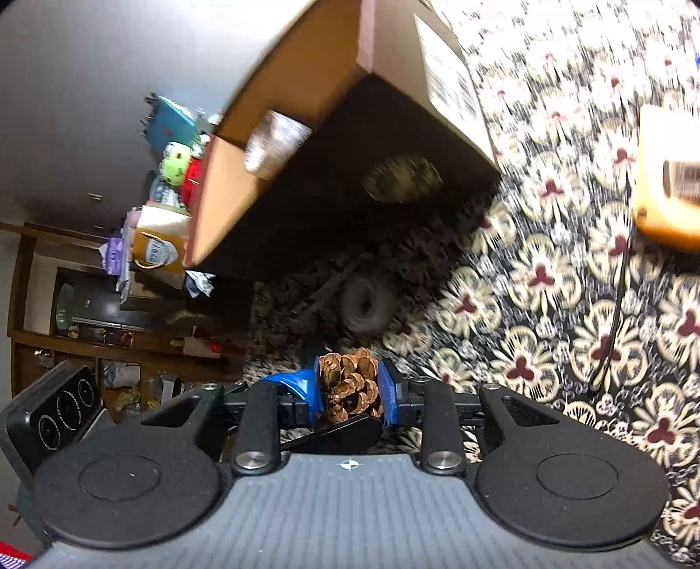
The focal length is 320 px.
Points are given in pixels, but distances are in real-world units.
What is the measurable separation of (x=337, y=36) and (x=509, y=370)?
0.303 m

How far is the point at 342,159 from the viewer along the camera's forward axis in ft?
0.476

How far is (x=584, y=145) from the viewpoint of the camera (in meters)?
0.130

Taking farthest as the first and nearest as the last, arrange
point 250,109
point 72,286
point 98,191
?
point 72,286
point 98,191
point 250,109

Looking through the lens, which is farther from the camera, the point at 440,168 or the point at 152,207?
the point at 152,207

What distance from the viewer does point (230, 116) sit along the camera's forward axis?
13.82 inches

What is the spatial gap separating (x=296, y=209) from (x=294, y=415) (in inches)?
5.15

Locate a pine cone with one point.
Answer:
[349,385]

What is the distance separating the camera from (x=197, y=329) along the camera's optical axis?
1.493 metres

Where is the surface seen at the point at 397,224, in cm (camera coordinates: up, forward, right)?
(4.3, 23.3, 3.4)

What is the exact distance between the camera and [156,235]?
2.547 ft

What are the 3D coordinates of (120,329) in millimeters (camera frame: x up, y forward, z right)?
(-594, 3389, -2958)

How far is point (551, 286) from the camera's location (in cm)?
14.4

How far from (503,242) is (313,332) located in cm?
19.0

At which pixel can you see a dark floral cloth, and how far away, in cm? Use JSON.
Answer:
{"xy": [547, 280], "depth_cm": 14.6}

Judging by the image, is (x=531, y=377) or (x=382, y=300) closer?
(x=531, y=377)

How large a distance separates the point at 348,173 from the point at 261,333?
0.273 meters

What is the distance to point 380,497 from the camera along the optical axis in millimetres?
45

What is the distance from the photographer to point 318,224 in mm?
219

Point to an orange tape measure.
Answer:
(670,184)
